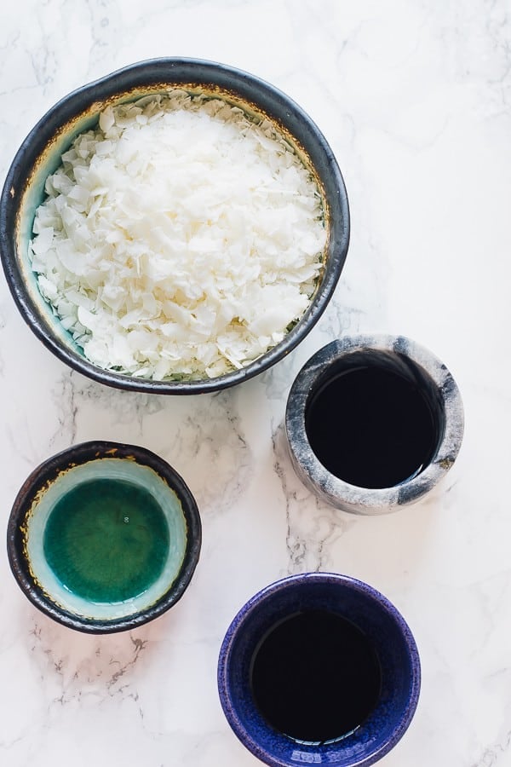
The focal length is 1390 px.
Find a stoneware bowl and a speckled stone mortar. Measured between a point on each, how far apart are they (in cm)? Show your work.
Stoneware bowl: at (104, 537), depth ~ 66.0 cm
Speckled stone mortar: at (404, 366), depth ~ 63.6 cm
Offset across the image ~ 16.1 cm
Depth offset = 66.0 - 63.6 = 2.4 cm
Distance = sqrt(offset across the image**2 + depth offset**2) = sqrt(16.1**2 + 2.4**2) = 16.3 cm
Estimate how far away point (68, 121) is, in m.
0.621
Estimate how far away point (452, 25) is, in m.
0.691
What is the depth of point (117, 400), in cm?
67.0
